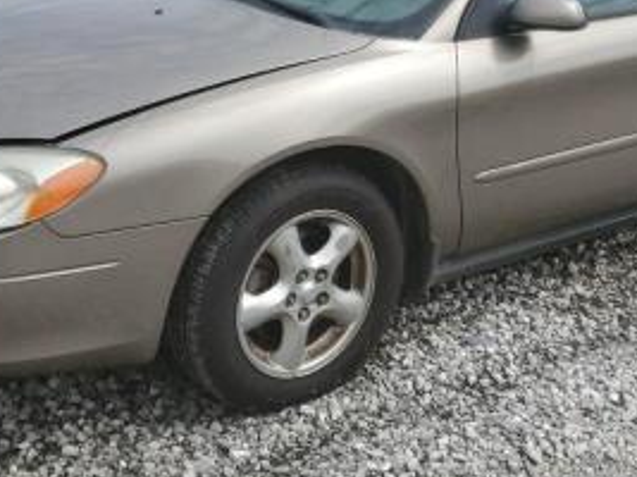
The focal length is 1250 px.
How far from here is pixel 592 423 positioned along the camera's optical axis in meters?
3.44

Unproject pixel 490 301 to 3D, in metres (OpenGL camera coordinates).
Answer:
(0.58, -0.21, -4.18)

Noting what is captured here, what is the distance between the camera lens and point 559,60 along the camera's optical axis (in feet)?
12.2

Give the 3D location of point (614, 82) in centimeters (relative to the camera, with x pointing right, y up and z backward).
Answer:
(93, 49, -386)

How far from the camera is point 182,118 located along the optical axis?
3.04 metres

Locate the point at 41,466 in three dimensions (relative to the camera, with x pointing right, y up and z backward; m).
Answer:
(-0.68, -0.55, -3.16)

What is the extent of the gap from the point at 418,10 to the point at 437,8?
6 cm

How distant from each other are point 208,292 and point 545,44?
1.31 m

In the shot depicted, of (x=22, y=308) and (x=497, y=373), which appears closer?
(x=22, y=308)

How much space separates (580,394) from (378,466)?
72cm

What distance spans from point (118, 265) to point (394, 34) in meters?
1.05

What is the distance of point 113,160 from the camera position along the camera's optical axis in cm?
293

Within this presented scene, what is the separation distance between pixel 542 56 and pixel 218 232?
3.91ft

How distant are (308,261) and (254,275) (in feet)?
0.50

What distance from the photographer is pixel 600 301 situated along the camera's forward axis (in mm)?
4205

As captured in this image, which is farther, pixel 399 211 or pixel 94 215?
pixel 399 211

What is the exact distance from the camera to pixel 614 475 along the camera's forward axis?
318 cm

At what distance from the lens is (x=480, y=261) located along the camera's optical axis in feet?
12.4

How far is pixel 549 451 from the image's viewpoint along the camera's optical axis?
10.8ft

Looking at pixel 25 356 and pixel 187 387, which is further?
pixel 187 387

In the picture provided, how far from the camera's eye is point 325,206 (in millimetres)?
3266
